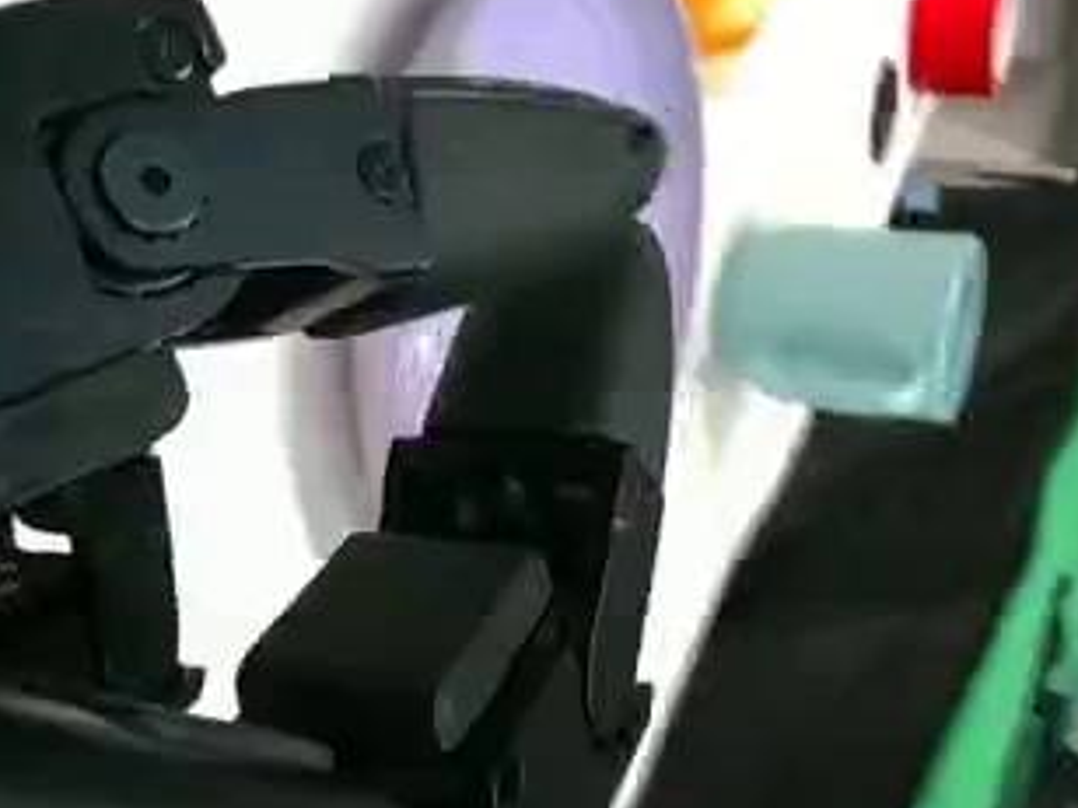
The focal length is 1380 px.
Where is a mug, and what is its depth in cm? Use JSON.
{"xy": [845, 320], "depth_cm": 54.7}
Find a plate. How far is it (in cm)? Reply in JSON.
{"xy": [575, 5], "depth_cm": 38.5}
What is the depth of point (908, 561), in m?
1.02
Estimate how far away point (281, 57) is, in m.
0.29
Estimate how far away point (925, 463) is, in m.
1.07
